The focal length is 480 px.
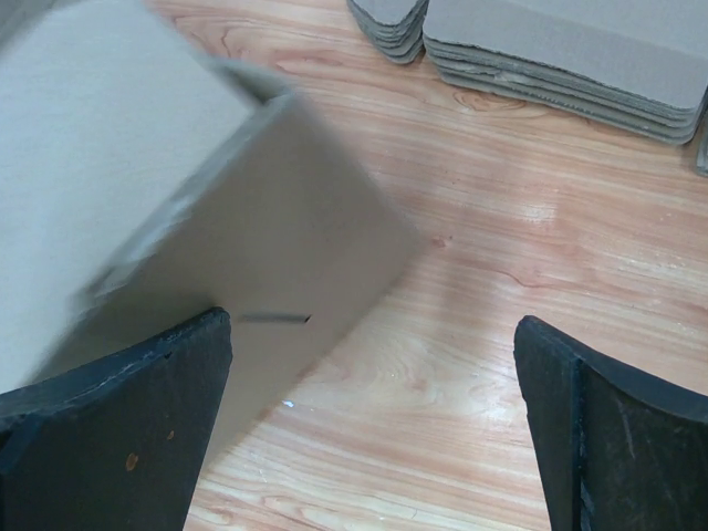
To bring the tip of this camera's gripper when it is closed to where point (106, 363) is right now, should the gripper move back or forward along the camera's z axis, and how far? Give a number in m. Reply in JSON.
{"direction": "back", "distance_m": 0.046}

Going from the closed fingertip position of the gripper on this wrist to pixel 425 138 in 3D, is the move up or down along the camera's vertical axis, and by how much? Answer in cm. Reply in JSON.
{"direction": "up", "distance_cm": 10.0}

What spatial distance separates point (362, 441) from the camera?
0.982 feet

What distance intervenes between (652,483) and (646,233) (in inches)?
10.15

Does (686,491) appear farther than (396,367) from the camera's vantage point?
No

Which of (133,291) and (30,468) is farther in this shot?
(133,291)

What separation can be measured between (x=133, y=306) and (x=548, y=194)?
0.821 ft

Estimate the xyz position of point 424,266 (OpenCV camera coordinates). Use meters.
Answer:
(0.046, 0.000, 0.301)

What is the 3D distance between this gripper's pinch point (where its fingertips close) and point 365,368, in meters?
0.161

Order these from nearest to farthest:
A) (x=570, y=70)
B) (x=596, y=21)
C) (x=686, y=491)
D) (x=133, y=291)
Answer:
(x=686, y=491) < (x=133, y=291) < (x=570, y=70) < (x=596, y=21)

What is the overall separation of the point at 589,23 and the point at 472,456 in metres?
0.276

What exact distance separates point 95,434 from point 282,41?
30.7 cm

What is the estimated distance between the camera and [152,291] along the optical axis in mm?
125

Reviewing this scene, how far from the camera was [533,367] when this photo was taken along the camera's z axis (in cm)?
12.2

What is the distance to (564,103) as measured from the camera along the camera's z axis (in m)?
0.270

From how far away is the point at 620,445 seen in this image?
0.075 metres

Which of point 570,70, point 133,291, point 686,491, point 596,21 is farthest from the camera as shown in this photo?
point 596,21

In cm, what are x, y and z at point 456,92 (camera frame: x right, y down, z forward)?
(6.8, -11.4, 30.6)

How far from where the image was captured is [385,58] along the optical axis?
317mm

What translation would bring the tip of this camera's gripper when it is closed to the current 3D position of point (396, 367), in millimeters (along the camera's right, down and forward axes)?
(22, 47, 150)

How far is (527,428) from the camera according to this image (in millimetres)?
282

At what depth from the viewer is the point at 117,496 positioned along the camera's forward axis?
9.2 cm

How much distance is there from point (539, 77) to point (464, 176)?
7.2 cm

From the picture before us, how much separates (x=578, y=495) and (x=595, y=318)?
21.3 centimetres

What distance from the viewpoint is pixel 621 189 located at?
0.926ft

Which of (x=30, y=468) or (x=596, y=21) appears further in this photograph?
(x=596, y=21)

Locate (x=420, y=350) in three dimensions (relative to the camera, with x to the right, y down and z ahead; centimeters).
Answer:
(4.3, 5.3, 29.7)
